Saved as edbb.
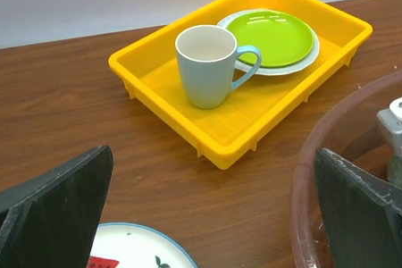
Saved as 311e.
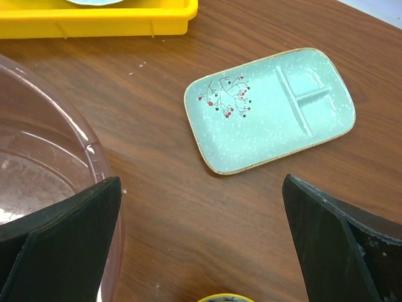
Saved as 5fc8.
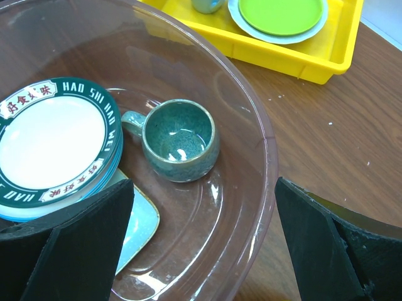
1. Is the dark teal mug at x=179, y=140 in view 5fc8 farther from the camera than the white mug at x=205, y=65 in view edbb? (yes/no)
no
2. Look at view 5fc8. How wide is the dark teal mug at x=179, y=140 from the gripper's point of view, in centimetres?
9.8
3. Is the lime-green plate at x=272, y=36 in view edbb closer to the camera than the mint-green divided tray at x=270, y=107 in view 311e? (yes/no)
no
